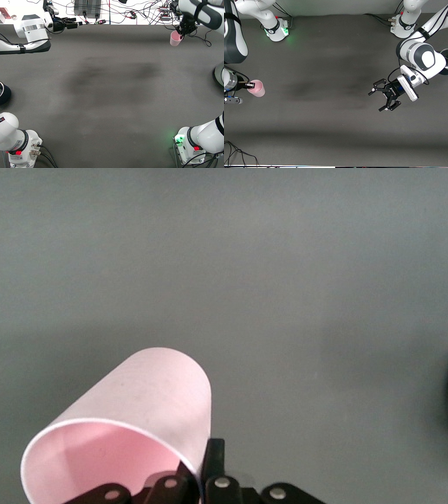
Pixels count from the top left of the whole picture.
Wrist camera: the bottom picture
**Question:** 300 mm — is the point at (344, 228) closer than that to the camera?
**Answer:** No.

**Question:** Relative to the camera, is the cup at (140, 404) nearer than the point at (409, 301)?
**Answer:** Yes.

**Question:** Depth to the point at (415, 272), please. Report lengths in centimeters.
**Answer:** Around 44 cm.

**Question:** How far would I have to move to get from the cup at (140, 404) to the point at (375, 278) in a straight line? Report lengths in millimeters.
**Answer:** Just about 405 mm.

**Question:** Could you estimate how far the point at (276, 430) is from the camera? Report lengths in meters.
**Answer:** 0.48 m from the camera.

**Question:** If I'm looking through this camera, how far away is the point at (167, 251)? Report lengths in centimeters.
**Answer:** Roughly 40 cm from the viewpoint.

